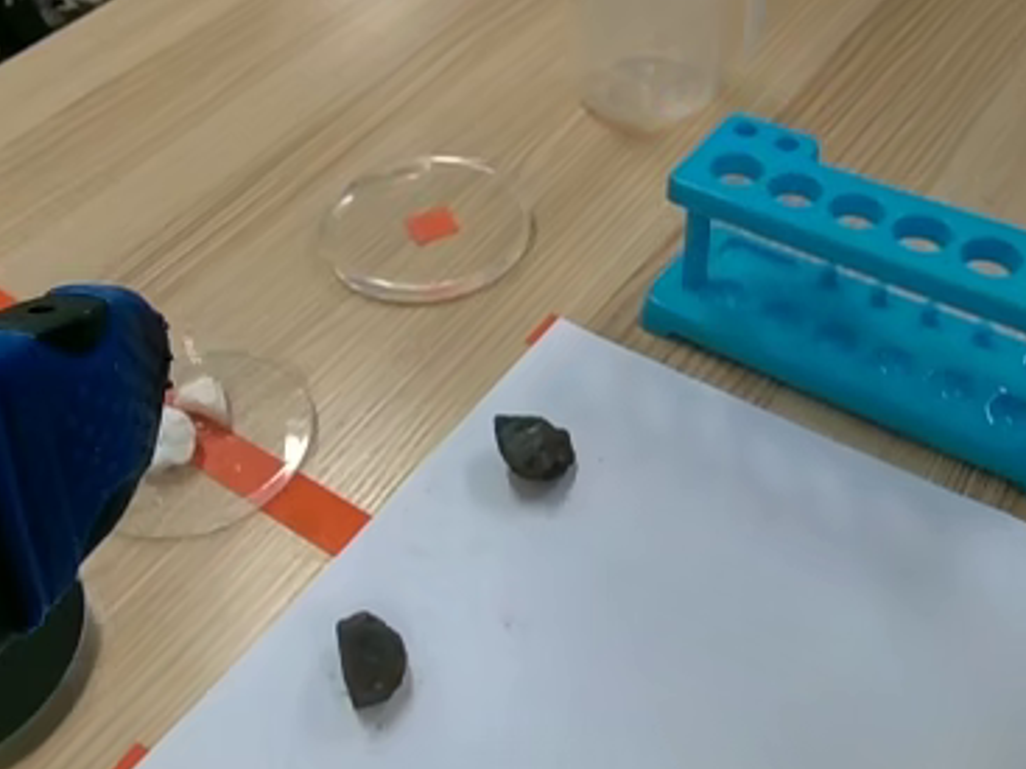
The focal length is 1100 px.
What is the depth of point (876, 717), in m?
0.31
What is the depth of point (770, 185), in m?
0.38
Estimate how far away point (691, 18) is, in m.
0.49
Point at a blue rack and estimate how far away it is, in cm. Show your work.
Position in the image: (876, 258)
Edges: (839, 403), (921, 198)
Size in pixels = √((921 - 839)² + (403 - 198)²) = 221 px
Physical size ≈ 7.6 cm
Distance = focal length · physical size / size in pixels = 1100 · 7.6 / 221 = 37.8 cm
